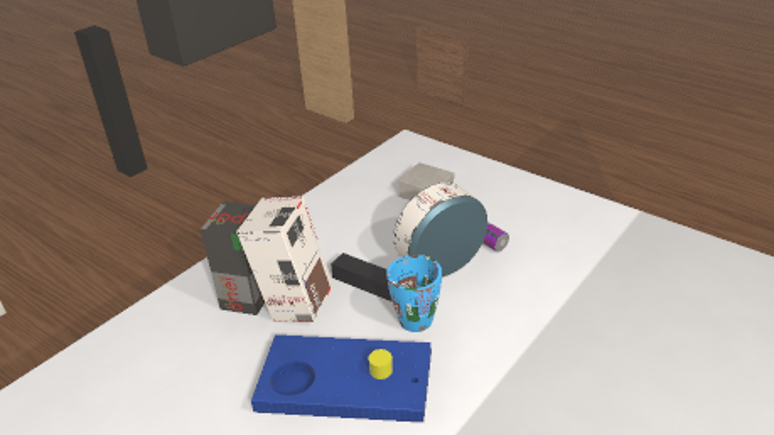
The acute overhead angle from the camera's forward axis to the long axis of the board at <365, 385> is 81 degrees.
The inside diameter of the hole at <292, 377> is 3 cm.
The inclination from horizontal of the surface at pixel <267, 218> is 10 degrees.
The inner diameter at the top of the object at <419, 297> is 4 cm.
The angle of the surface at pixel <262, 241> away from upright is 0 degrees.
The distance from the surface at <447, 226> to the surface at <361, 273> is 9 cm.
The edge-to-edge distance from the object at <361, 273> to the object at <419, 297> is 1 cm.
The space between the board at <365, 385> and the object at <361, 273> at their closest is 6 cm.
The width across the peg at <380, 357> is 2 cm.
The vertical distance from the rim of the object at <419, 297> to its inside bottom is 5 cm.
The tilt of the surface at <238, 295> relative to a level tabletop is 90 degrees.
